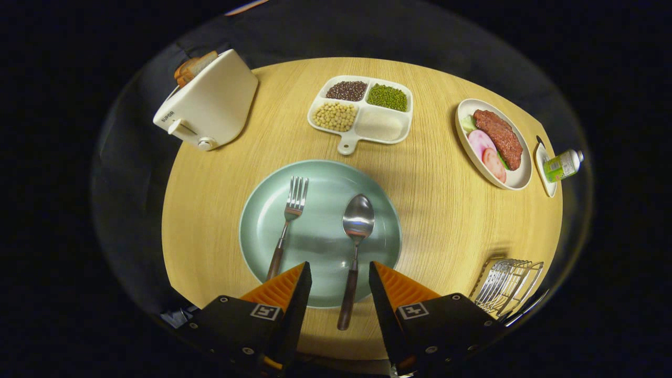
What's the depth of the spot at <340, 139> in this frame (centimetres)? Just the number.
25.3

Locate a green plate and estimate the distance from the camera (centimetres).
<320, 178>, 23.0 cm

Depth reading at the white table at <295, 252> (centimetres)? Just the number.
not in view

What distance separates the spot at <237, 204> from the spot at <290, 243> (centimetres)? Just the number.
12.0

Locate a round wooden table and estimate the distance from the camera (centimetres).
<220, 210>, 25.0 cm

